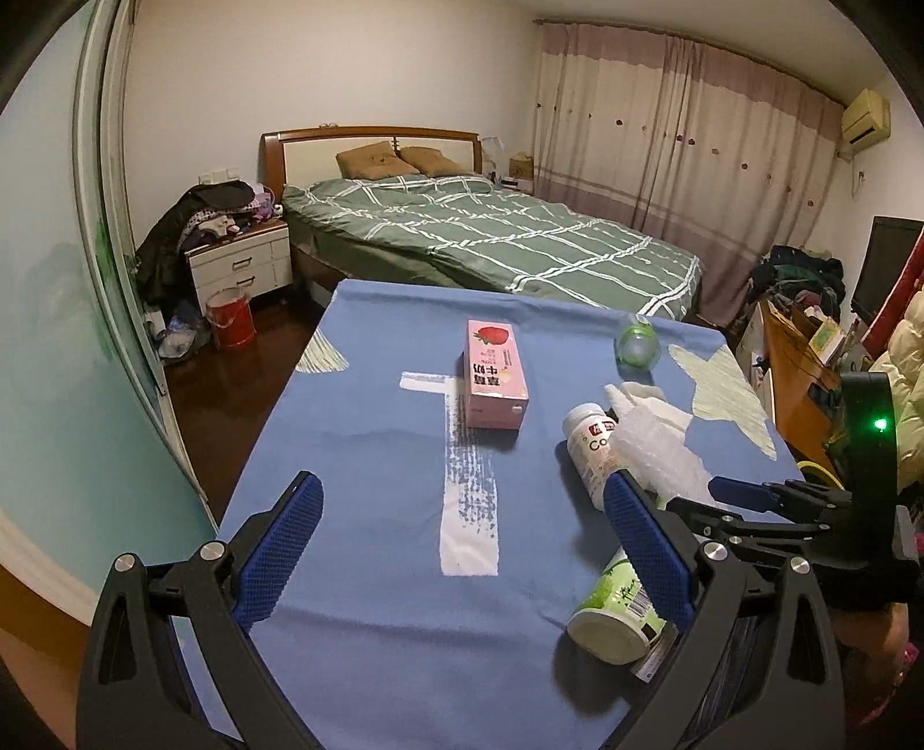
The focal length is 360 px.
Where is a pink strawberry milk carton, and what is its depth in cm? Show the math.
Position in the image: (495, 375)
Opposite edges: (465, 374), (524, 377)
Apparent size = sqrt((524 - 465)^2 + (377 - 374)^2) = 59 px
Actual size ≈ 5.3 cm
Distance from the camera = focal length * actual size / apparent size = 360 * 5.3 / 59 = 32.3 cm
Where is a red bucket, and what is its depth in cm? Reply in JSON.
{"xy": [231, 318], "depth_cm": 143.2}
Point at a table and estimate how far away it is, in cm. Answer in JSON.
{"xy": [376, 462], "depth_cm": 26.9}
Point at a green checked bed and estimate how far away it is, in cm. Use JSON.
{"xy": [491, 237], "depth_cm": 138.4}
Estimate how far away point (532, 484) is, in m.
0.27
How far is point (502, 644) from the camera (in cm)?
16.9
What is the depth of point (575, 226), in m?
1.80
